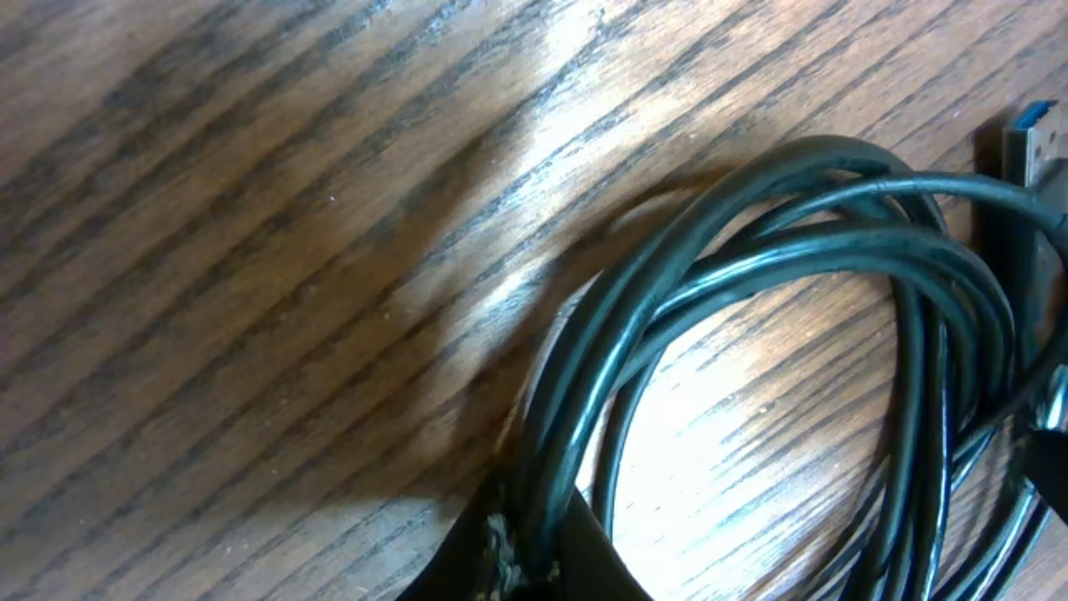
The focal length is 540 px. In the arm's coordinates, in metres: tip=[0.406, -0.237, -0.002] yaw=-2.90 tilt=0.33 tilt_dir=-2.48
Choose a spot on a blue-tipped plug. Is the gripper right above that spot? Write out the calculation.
Blue-tipped plug: pixel (1033, 142)
Where the gripper would land: (523, 478)
Offset right in the image ≈ 0.103 m
Offset up in the image ≈ 0.060 m
Image right, in the arm's axes = (cos(yaw), sin(yaw)) = (cos(-2.90), sin(-2.90)) = (-0.971, -0.239)
Image up, in the arm's axes = (-sin(yaw), cos(yaw)) = (0.239, -0.971)
Move = offset right · image right + offset up · image up = 0.103 · (-0.971, -0.239) + 0.060 · (0.239, -0.971) = (-0.086, -0.083) m
Goal = tip + move = (0.406, -0.237) + (-0.086, -0.083) = (0.320, -0.320) m
Distance to move = √((-0.086)² + (-0.083)²) = 0.120 m
Lined up (within 0.02 m)? 0.120 ≥ 0.02, so no
